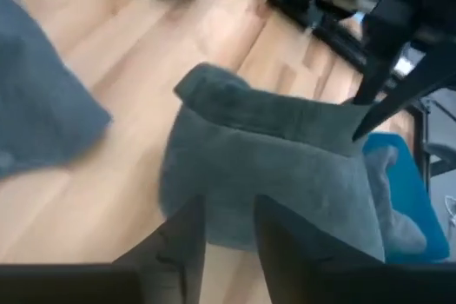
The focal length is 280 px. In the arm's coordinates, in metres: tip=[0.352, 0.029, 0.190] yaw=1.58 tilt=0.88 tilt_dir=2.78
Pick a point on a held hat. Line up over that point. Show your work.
Held hat: pixel (268, 174)
Going straight down, the gripper lands at: (132, 256)
Gap right in the picture ~ 0.047 m
Gap up in the picture ~ 0.036 m
Picture right, in the arm's axes = (cos(yaw), sin(yaw)) = (cos(1.58), sin(1.58)) = (-0.009, 1.000)
Picture up, in the arm's axes = (-sin(yaw), cos(yaw)) = (-1.000, -0.009)
Move = gap right * picture right + gap up * picture up = 0.047 * (-0.009, 1.000) + 0.036 * (-1.000, -0.009) = (-0.036, 0.047) m
Target = tip + move = (0.352, 0.029) + (-0.036, 0.047) = (0.316, 0.076) m
Distance to move = sqrt((-0.036)**2 + 0.047**2) = 0.059 m
Lined up to begin with (within 0.02 m)? 0.059 >= 0.02, so no
